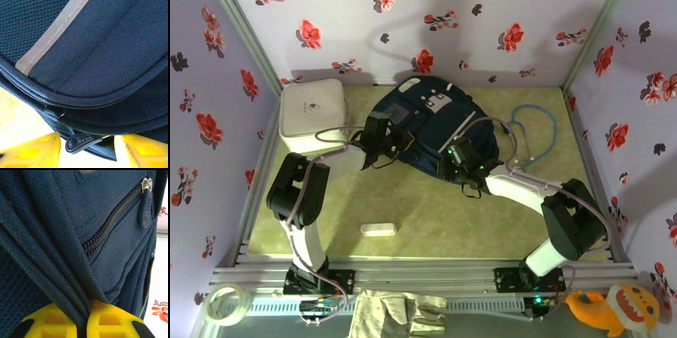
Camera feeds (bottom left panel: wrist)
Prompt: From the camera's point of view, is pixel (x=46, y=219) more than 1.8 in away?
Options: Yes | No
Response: Yes

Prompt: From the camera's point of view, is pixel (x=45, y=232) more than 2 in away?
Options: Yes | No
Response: Yes

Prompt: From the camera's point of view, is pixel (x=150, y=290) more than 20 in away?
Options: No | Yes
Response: Yes

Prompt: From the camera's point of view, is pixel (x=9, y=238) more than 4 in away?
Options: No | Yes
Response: No

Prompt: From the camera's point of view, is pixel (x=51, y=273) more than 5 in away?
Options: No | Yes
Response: No

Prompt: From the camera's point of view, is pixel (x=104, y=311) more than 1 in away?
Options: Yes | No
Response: Yes

